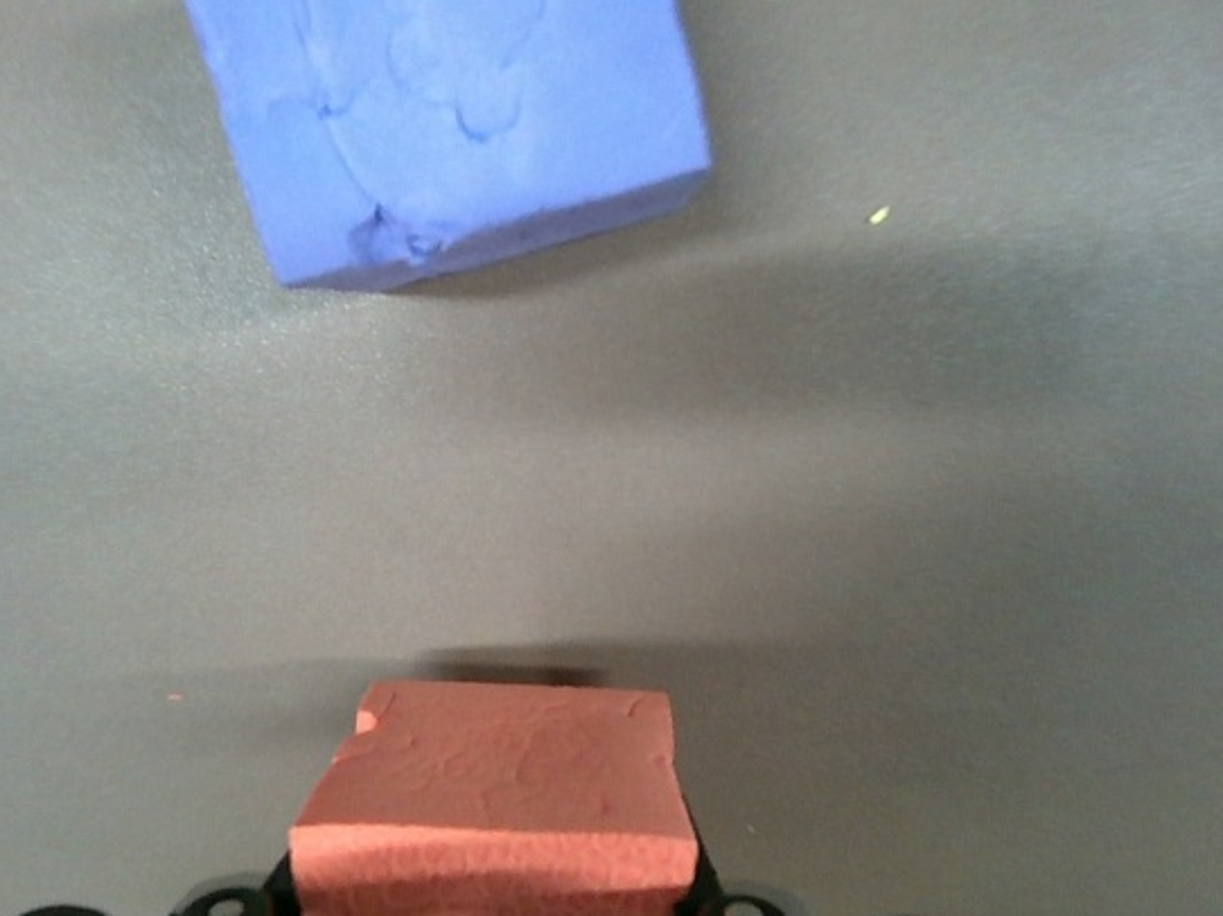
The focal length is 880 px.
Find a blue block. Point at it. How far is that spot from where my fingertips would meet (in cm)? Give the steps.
Where the fingertips would meet: pixel (507, 868), depth ≈ 16.4 cm
Blue block: pixel (423, 131), depth ≈ 11.5 cm
Ahead = object depth - fingertip depth = 11.5 - 16.4 = -4.9 cm
Right of the fingertips ≈ -0.8 cm
Down from the fingertips ≈ -11.6 cm
Total distance = sqrt(ahead^2 + right^2 + down^2) = sqrt((-4.9)^2 + (-0.8)^2 + (-11.6)^2) = 12.6 cm
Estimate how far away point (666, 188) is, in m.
0.124
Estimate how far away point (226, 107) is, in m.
0.115
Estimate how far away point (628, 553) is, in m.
0.189
